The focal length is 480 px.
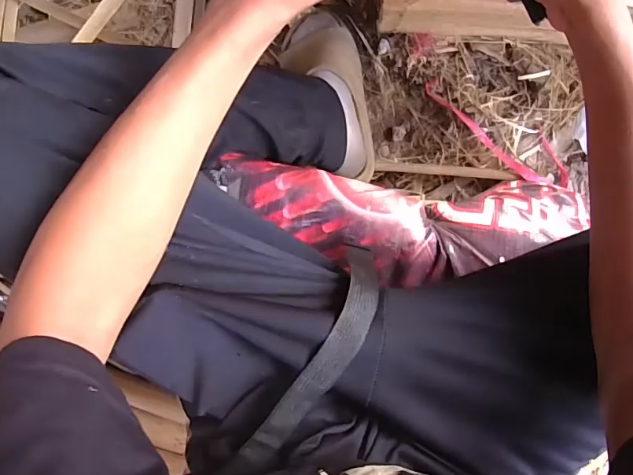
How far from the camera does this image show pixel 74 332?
233 millimetres

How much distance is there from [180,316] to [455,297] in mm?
195

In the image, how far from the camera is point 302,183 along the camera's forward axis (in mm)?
450

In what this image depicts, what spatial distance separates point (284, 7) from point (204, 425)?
329mm

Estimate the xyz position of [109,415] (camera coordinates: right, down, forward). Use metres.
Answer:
(-0.107, 0.094, 0.225)

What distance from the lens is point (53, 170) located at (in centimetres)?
27.9

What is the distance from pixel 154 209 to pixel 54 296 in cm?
7.7

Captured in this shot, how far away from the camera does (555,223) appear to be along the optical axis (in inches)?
18.57

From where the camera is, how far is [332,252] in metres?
0.467

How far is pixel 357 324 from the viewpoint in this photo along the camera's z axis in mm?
324

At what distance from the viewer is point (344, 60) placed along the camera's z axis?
613mm

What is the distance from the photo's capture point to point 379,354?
0.326 meters

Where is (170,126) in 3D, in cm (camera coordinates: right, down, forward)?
(-8.2, -6.3, 26.1)

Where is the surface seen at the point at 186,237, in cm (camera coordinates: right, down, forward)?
(-9.0, 0.0, 32.9)

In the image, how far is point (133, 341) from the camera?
320 millimetres
